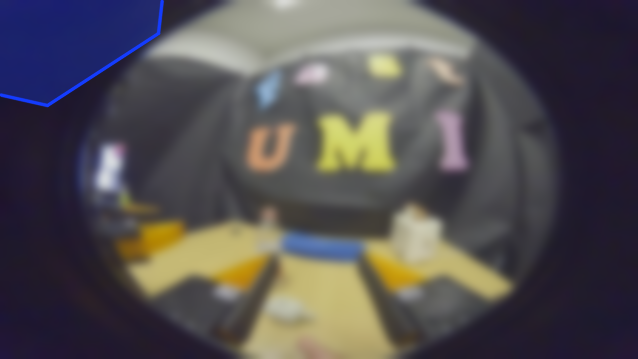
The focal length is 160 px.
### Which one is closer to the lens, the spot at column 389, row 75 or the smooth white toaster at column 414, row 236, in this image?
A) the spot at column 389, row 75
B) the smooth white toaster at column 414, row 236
B

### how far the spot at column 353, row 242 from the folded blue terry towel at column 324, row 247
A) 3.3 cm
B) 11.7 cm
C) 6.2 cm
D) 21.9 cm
B

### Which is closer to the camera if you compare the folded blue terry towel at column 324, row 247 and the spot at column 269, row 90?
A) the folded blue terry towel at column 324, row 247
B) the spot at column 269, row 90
A

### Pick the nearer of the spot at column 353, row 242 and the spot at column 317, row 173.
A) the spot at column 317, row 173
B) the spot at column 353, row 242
B

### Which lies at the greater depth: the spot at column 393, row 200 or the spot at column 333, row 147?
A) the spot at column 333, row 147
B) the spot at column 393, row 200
A

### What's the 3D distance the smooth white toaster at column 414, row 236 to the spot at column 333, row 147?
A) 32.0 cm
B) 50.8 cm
B

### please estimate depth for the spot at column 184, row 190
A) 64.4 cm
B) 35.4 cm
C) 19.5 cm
A

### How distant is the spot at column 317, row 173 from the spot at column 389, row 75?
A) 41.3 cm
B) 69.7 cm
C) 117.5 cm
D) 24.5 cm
B

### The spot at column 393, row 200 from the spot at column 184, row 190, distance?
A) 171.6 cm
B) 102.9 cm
B

